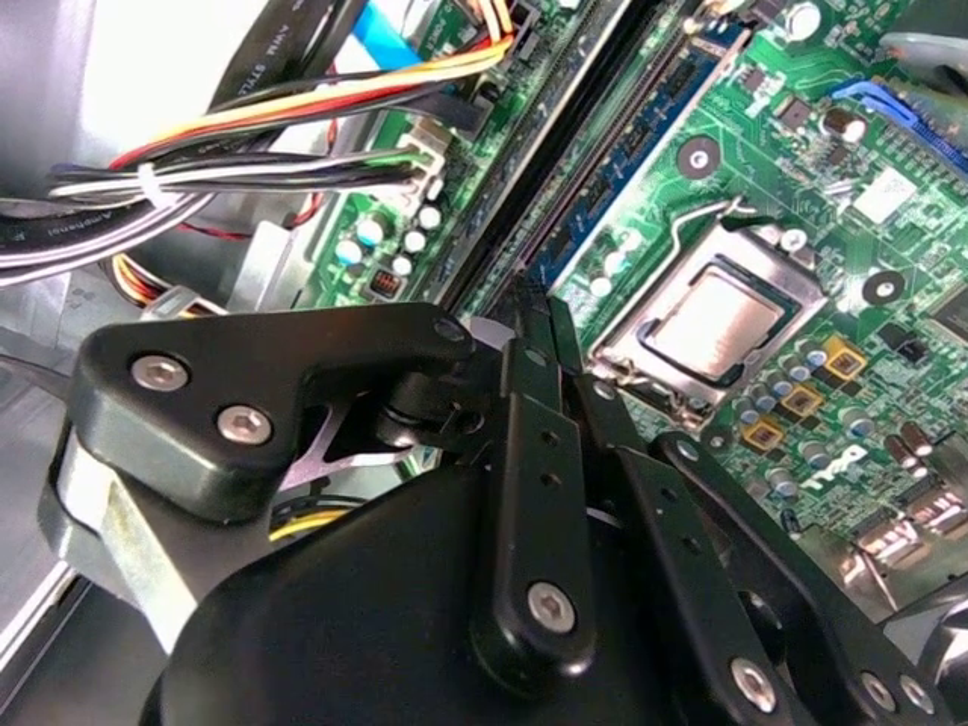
Is the processor socket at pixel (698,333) under 30 mm wide? Yes or no?
Answer:
no
Picture-wise, is the processor socket up or down from the motherboard at pixel (744,220)?
Answer:
down
Does the motherboard at pixel (744,220) have to move left or right to be centred horizontally in the picture?
Answer:
left
Move the processor socket, not the camera: which way, horizontally, gets it centred in the image?
Answer:
left
